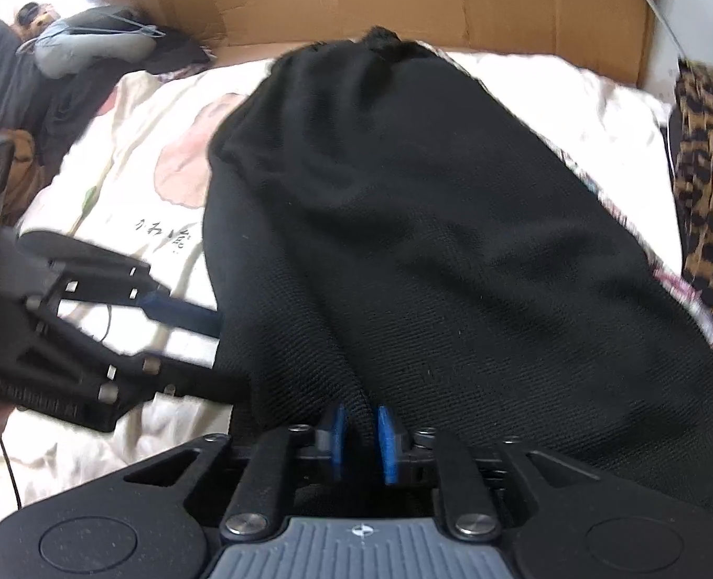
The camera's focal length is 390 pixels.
The camera depth at the surface at x=533, y=262 is 22 cm.
The camera depth at the surface at x=413, y=17 is 45 cm.
The camera depth at the surface at x=216, y=186 is 30 cm.
The camera depth at the surface at x=593, y=279 is 20 cm.
The camera depth at the surface at x=592, y=142 is 28 cm.
The camera depth at the surface at x=506, y=415 is 18 cm.
Between the surface at x=592, y=142 and the surface at x=506, y=415, the distance is 25 cm.
The range from the camera to the surface at x=372, y=22 is 49 cm.
